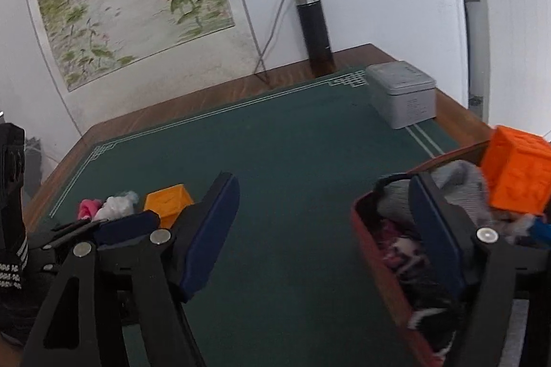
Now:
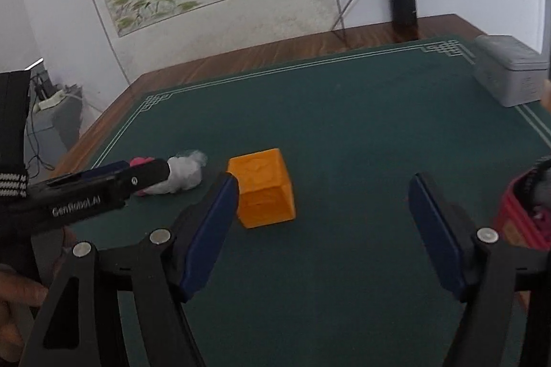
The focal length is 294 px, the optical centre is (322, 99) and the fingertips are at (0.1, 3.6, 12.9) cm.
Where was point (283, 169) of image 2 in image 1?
[185, 200]
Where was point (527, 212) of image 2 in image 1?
[367, 226]
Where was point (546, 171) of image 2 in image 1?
[384, 187]
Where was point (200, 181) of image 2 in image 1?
[132, 214]
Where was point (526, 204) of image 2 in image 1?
[371, 219]
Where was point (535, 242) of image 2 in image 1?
[372, 252]
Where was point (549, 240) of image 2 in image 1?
[384, 249]
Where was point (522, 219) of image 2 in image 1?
[362, 231]
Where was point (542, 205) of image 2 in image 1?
[386, 218]
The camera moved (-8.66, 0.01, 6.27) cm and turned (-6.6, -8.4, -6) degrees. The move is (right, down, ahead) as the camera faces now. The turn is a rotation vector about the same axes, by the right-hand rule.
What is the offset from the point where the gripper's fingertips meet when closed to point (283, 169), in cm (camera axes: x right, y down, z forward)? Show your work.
In image 1: (185, 200)
Lens distortion: too large to triangulate
Estimated depth ≈ 28.2 cm
Right of the camera ≈ -3.8 cm
Down from the camera ≈ 6.9 cm
From the fingertips = (right, down, depth) − fingertips = (-3.8, 6.9, 28.2) − (0.1, 3.6, 12.9) = (-3.9, 3.3, 15.3) cm
Between the fingers? no
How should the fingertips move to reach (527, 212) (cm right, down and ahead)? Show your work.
In image 1: (367, 226)
Lens distortion: too large to triangulate
Estimated depth ≈ 17.0 cm
Right of the camera ≈ 15.5 cm
Down from the camera ≈ 8.6 cm
From the fingertips = (right, down, depth) − fingertips = (15.5, 8.6, 17.0) − (0.1, 3.6, 12.9) = (15.4, 5.0, 4.1) cm
Between the fingers? no
